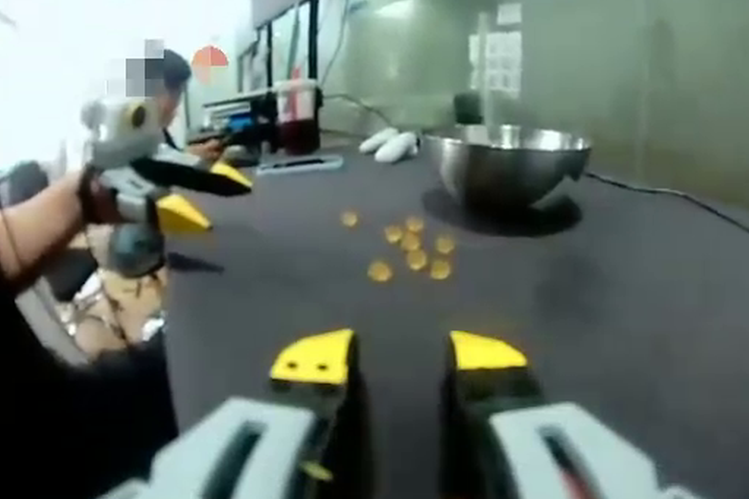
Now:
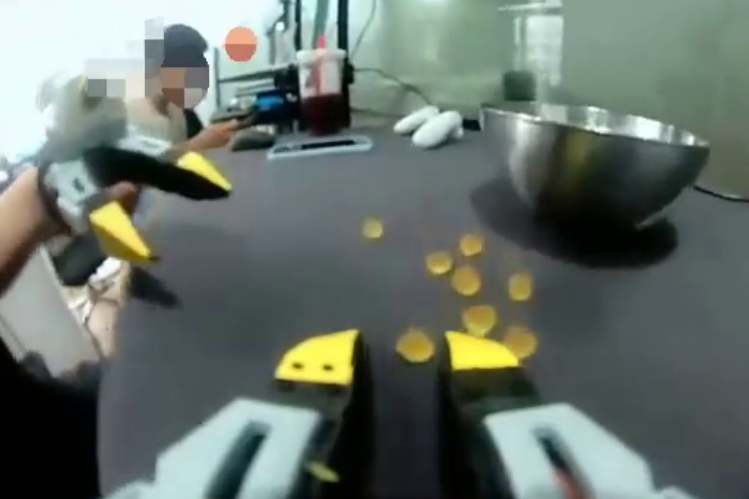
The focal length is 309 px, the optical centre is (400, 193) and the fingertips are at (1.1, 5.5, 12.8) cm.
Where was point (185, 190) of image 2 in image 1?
[216, 190]
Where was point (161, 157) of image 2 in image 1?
[197, 165]
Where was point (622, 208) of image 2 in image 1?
[529, 201]
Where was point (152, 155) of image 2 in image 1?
[188, 164]
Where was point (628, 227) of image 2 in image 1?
[534, 213]
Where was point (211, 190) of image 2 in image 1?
[237, 189]
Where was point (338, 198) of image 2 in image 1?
[321, 203]
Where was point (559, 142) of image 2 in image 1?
[470, 157]
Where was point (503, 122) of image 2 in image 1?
[435, 145]
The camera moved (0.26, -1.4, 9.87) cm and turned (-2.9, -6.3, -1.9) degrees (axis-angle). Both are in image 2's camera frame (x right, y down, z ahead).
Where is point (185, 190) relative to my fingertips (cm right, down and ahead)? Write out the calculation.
In image 1: (216, 190)
Lens distortion: too large to triangulate
Depth ≈ 18.1 cm
Right of the camera ≈ -15.3 cm
Down from the camera ≈ -0.2 cm
From the fingertips = (right, down, depth) - fingertips = (-15.3, -0.2, 18.1) - (1.1, 5.5, 12.8) = (-16.4, -5.7, 5.3) cm
Would the fingertips close on that exact spot? no
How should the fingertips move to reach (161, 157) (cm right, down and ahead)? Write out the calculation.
In image 1: (197, 165)
Lens distortion: too large to triangulate
Depth ≈ 17.1 cm
Right of the camera ≈ -17.1 cm
Down from the camera ≈ -2.6 cm
From the fingertips = (right, down, depth) - fingertips = (-17.1, -2.6, 17.1) - (1.1, 5.5, 12.8) = (-18.2, -8.1, 4.3) cm
Would the fingertips close on that exact spot? no
